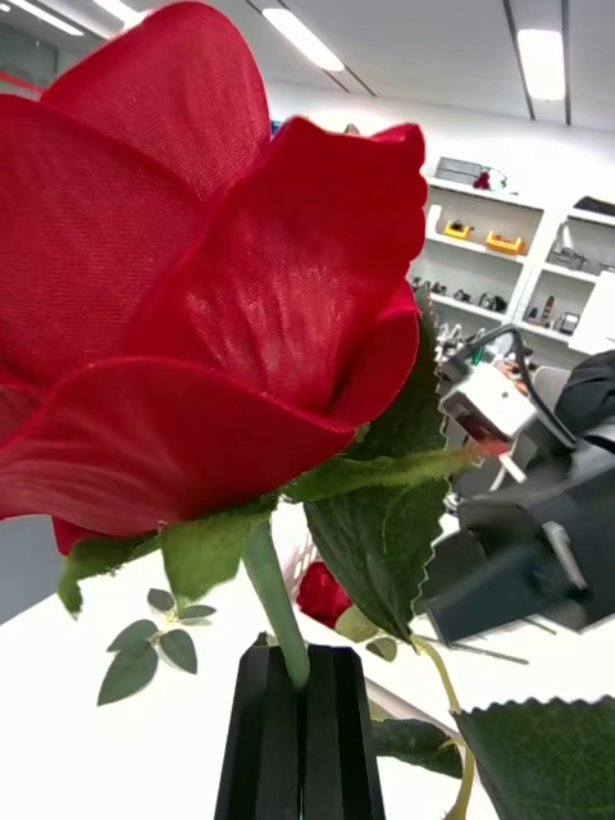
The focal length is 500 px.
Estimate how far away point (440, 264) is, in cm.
545.2
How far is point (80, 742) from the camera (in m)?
0.437
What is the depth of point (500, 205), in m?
5.245
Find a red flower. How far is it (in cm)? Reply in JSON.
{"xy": [319, 593], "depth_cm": 61.2}
